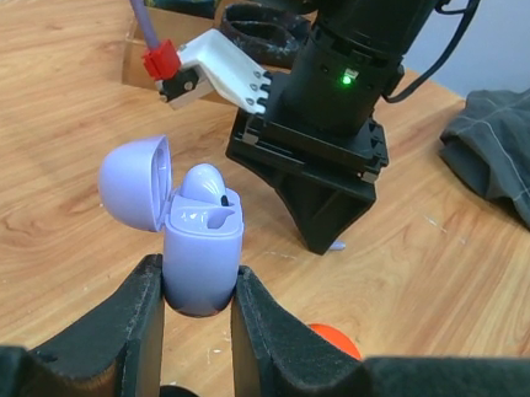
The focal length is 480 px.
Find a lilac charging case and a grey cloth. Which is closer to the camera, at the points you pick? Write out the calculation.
Lilac charging case: at (197, 214), depth ≈ 12.3 cm
Grey cloth: at (514, 145), depth ≈ 45.7 cm
Compare the depths: 12.3 < 45.7
Answer: lilac charging case
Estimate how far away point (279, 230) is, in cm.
38.1
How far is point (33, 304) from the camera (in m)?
0.29
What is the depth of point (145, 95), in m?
0.48
